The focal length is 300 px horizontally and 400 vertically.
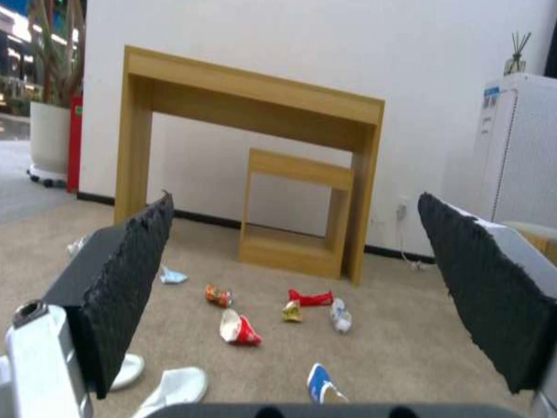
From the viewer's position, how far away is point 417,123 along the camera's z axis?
2.19 metres

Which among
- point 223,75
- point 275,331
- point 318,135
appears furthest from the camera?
point 318,135

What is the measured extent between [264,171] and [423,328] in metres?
0.94

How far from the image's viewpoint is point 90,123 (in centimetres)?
205.0

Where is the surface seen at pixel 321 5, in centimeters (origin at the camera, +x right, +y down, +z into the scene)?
(29.5, -103.8, 204.7)

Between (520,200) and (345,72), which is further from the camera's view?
(345,72)

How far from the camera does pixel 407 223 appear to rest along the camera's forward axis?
2.27m

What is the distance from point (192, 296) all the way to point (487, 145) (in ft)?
5.78

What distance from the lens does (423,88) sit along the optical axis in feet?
7.09

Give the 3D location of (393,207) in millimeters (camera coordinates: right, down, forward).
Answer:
(859, -6, 2256)

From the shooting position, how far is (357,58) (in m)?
2.11

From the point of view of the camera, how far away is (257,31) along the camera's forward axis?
2.04 meters

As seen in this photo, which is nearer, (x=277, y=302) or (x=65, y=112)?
(x=277, y=302)

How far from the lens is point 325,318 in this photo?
1255mm

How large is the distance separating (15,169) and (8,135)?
93.18 inches

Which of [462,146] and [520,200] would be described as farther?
[462,146]

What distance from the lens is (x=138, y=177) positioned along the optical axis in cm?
174.3

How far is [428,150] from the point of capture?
7.292 ft

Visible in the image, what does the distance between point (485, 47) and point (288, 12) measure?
1424 mm

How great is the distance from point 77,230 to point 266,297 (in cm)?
109.6

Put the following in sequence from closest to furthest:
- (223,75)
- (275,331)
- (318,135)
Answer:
(275,331) < (223,75) < (318,135)

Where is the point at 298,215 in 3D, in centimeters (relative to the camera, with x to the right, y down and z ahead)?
(14.3, 3.9, 219.8)

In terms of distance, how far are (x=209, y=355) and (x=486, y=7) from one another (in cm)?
249.3
